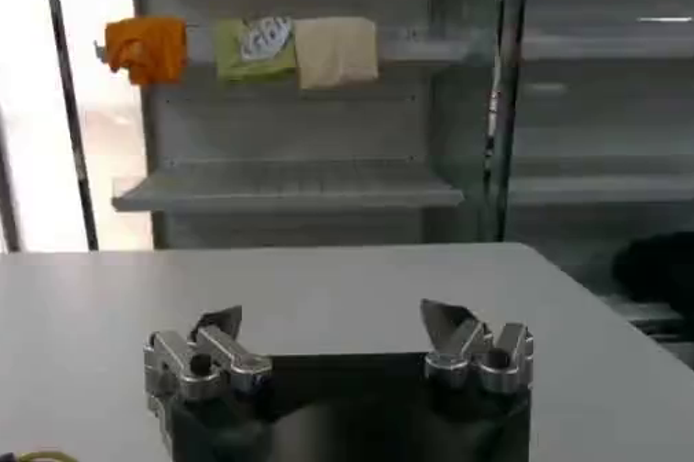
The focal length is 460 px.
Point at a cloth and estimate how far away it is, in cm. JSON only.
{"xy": [146, 40], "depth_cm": 104.3}
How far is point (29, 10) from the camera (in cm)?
158.6
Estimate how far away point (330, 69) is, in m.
1.074
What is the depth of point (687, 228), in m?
1.582
